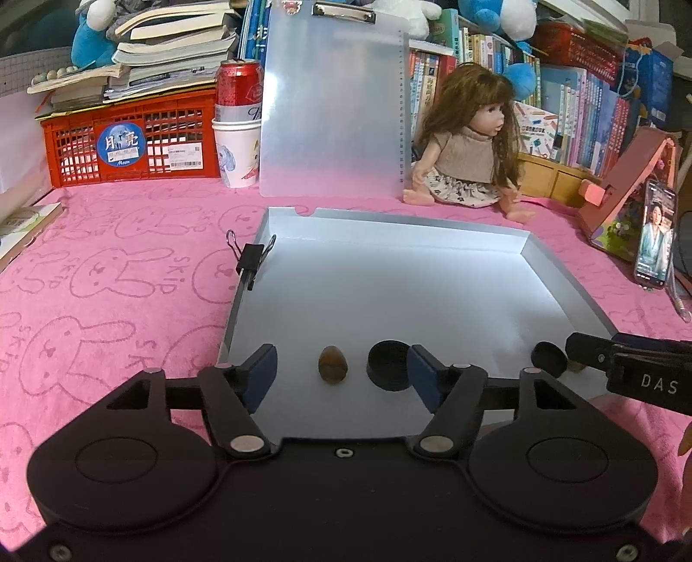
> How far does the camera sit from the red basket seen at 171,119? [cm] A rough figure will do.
41 centimetres
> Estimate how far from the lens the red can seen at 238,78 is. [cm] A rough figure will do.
34 centimetres
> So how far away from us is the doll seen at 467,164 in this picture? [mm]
451 millimetres
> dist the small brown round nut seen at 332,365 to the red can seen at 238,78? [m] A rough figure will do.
0.36 metres
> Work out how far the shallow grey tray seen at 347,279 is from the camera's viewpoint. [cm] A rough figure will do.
27 centimetres
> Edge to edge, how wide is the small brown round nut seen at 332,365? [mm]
17 millimetres
